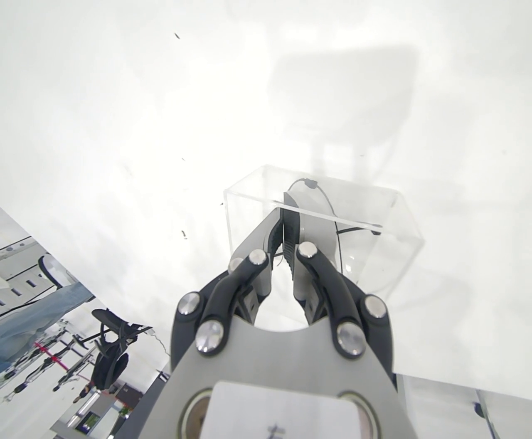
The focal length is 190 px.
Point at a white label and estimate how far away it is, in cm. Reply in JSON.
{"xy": [241, 410], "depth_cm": 4.3}
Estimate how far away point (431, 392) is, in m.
1.25
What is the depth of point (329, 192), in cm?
11.3
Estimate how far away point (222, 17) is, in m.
0.10
